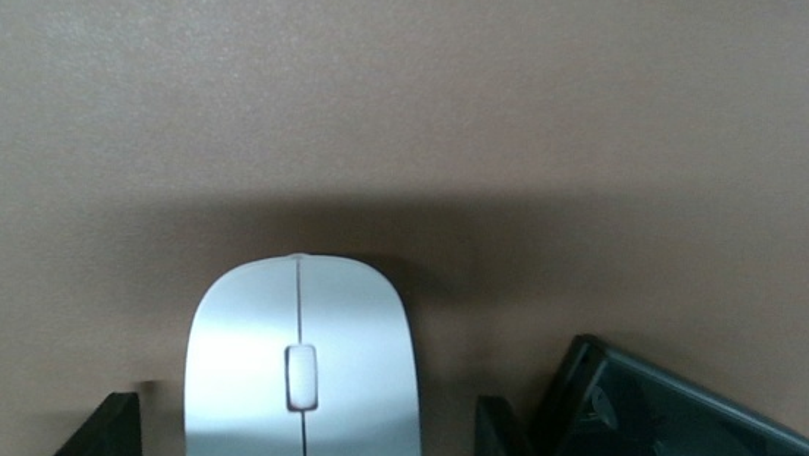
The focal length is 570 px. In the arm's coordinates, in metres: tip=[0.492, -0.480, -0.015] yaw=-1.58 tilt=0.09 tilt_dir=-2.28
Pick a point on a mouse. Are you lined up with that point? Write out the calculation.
Mouse: at (302, 436)
Spot straight below the gripper: (308, 408)
Error right in the picture ≈ -0.001 m
Error up in the picture ≈ 0.011 m, ignoring height (the point only appears below the landing spot because of the viewpoint)
Picture right, in the arm's axes = (cos(yaw), sin(yaw)) = (cos(-1.58), sin(-1.58)) = (-0.009, -1.000)
Picture up, in the arm's axes = (-sin(yaw), cos(yaw)) = (1.000, -0.009)
Move = error right × picture right + error up × picture up = -0.001 × (-0.009, -1.000) + 0.011 × (1.000, -0.009) = (0.011, 0.001) m
New position = tip + move = (0.492, -0.480) + (0.011, 0.001) = (0.503, -0.479) m
Length of the move = √(0.011² + 0.001²) = 0.011 m
Lined up (within 0.02 m)? 0.011 < 0.02, so yes
